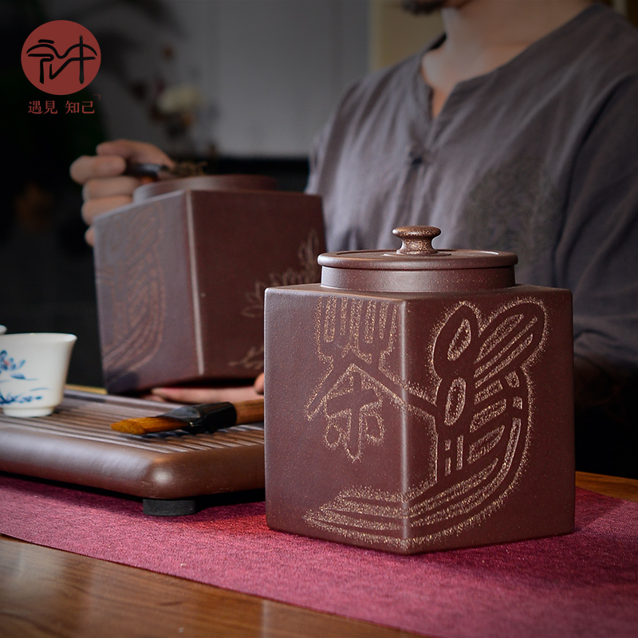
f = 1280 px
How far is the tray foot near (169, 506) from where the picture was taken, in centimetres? ~77.5 centimetres
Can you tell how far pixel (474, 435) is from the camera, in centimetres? ~70.2 centimetres
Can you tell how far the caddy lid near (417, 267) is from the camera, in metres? ~0.699 metres
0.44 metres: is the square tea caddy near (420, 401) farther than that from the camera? Yes
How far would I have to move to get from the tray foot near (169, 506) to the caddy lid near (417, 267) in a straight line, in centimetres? ~21.6 centimetres
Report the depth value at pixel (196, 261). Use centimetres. ~95.4 centimetres
